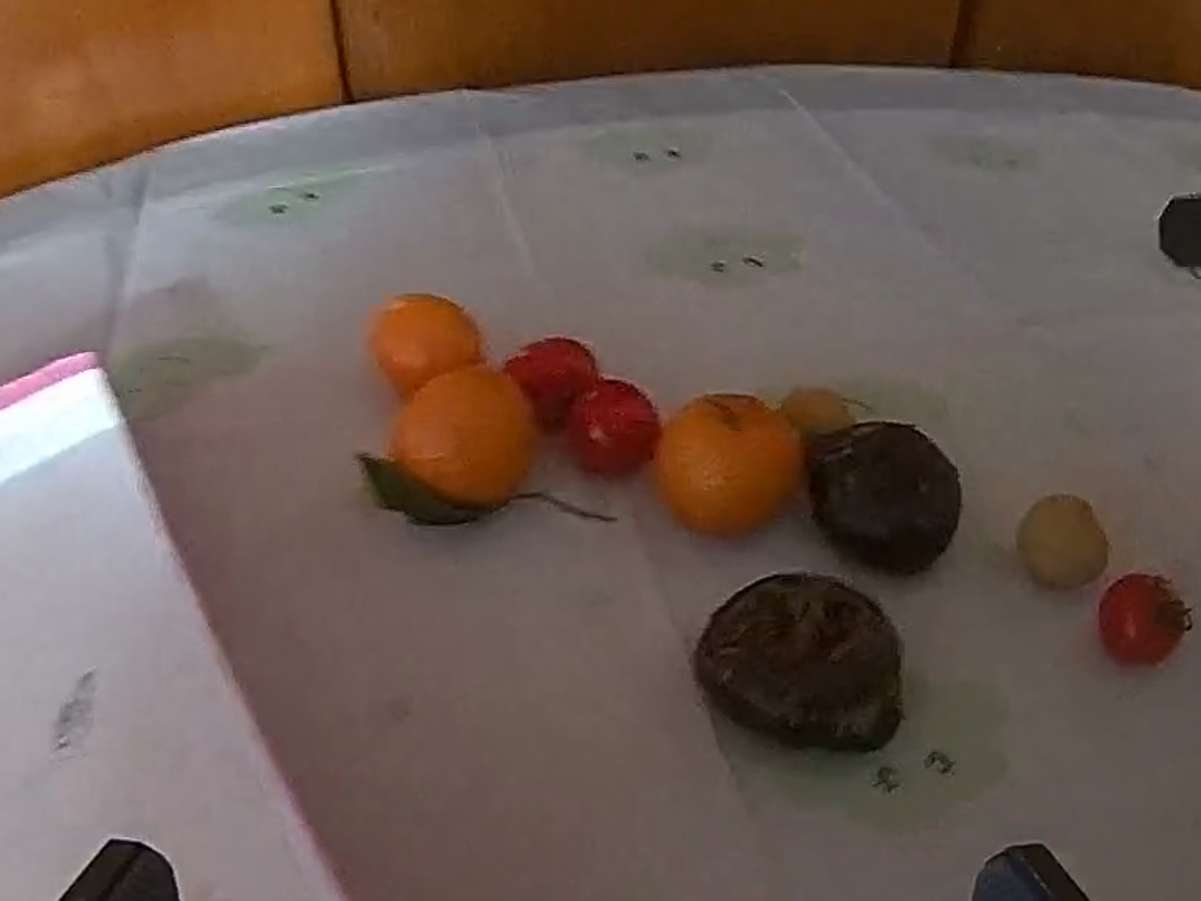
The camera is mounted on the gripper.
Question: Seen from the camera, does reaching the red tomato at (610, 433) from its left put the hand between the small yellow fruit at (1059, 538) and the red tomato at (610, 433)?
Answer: no

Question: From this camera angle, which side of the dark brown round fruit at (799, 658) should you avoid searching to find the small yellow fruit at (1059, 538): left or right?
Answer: left

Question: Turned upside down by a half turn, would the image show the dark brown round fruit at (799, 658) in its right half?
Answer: no

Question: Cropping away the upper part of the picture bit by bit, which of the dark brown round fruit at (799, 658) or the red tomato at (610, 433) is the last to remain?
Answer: the dark brown round fruit

